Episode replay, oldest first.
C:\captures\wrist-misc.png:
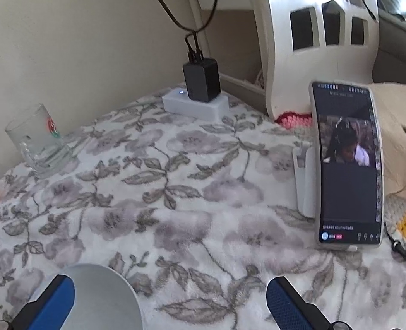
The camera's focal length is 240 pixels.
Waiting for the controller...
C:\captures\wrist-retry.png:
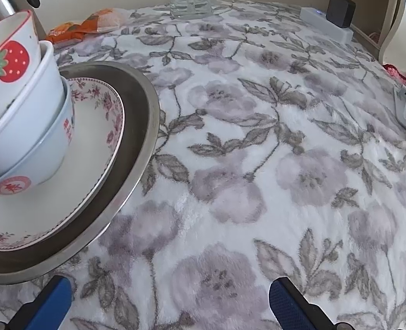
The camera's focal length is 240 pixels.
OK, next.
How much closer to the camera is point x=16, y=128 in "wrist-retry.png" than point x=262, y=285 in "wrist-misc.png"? 8.2 cm
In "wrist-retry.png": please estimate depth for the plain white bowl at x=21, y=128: approx. 10.2 cm
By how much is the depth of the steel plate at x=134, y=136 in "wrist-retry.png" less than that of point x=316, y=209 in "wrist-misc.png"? 4.2 cm
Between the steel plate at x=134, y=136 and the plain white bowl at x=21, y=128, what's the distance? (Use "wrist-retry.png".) approx. 7.5 cm
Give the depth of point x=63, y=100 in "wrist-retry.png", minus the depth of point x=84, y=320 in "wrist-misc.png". -2.2 cm
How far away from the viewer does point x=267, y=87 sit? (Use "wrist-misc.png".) approx. 34.8 cm
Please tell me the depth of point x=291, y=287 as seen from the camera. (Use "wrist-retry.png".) approx. 9.0 cm
